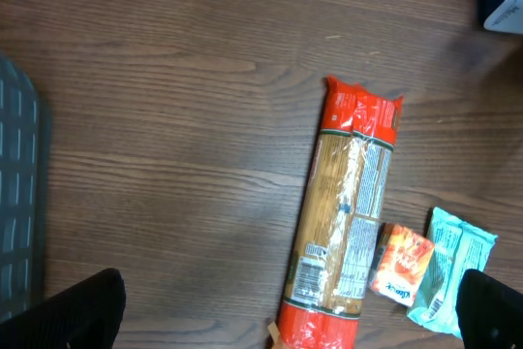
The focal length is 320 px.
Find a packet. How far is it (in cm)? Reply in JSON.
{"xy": [464, 242], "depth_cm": 34.9}
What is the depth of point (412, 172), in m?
0.373
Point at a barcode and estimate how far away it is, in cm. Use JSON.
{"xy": [307, 285], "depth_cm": 31.6}
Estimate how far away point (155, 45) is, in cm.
34.7
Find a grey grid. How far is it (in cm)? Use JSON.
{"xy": [6, 96], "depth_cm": 25.1}
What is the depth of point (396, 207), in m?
0.367
